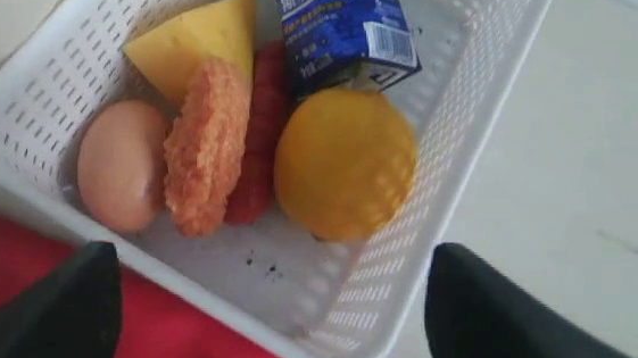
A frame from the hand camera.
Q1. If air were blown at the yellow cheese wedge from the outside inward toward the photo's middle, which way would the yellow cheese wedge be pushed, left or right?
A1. right

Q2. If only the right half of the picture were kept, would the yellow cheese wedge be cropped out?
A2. yes

